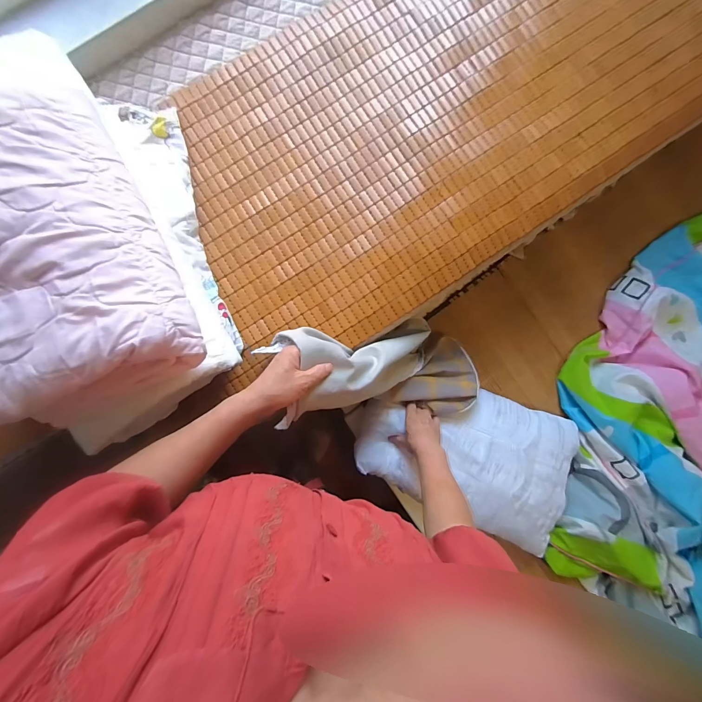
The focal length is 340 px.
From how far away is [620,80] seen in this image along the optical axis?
645mm

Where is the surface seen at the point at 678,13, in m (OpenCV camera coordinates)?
(0.624, -0.644, 0.650)

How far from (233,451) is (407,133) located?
70.8 centimetres

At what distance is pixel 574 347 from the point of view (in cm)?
89.8

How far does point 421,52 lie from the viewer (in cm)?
63.8

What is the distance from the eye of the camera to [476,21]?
650 millimetres

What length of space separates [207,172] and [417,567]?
2.256 feet

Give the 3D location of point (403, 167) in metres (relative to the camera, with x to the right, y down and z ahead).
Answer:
(0.096, -0.339, 0.628)

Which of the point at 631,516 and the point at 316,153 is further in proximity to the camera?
the point at 631,516

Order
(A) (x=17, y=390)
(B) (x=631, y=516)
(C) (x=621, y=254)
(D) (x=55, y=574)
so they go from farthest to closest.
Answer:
(C) (x=621, y=254) → (B) (x=631, y=516) → (A) (x=17, y=390) → (D) (x=55, y=574)

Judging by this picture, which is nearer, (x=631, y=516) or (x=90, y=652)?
(x=90, y=652)

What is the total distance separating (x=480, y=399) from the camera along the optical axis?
81.0 centimetres

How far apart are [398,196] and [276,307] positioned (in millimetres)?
302

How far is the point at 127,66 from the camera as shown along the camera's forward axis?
620 mm

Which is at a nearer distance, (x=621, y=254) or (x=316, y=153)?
(x=316, y=153)

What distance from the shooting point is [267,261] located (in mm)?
626

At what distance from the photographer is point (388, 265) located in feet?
2.034

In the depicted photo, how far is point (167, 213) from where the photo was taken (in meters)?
0.560

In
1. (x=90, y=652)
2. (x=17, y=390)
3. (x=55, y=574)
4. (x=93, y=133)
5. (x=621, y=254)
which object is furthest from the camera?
(x=621, y=254)

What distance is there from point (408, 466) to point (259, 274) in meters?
0.486

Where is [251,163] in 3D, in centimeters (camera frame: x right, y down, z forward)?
(-18.2, -34.5, 62.6)

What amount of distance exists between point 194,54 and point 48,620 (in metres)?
0.830

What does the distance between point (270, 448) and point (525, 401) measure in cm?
65.1
